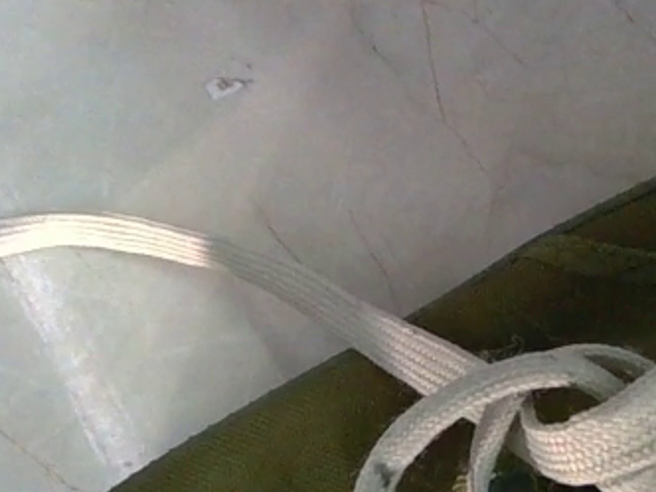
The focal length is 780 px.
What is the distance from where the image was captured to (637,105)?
18.1 centimetres

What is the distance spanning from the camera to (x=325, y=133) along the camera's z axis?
19.2 cm

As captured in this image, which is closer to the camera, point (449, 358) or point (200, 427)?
point (449, 358)

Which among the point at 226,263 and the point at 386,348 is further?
the point at 226,263

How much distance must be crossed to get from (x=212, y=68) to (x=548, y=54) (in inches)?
3.23

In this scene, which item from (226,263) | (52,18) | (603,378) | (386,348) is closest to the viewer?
(603,378)

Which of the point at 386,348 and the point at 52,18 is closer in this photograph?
the point at 386,348

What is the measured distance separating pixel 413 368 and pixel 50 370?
0.10 m

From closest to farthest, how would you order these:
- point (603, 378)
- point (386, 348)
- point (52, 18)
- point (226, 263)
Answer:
point (603, 378)
point (386, 348)
point (226, 263)
point (52, 18)

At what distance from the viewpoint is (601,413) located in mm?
103

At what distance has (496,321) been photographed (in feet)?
0.47

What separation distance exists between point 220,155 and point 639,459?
0.417 ft

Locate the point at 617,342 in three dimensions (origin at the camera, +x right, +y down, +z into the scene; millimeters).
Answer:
(55, 18, 142)

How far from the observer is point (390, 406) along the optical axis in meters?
0.14

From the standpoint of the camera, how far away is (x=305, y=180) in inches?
7.54

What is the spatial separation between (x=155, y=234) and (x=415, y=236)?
0.06 meters

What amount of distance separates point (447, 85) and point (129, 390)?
0.11m

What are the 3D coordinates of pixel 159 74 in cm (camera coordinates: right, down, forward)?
(-4.1, -4.2, 19.9)

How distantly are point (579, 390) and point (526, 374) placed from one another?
0.01 metres

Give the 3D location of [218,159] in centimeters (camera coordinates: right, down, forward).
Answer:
(-2.6, -2.1, 19.5)

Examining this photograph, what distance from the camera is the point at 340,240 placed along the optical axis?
189 millimetres

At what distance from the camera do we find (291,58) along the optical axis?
19.5cm

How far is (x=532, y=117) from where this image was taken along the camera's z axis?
0.607ft
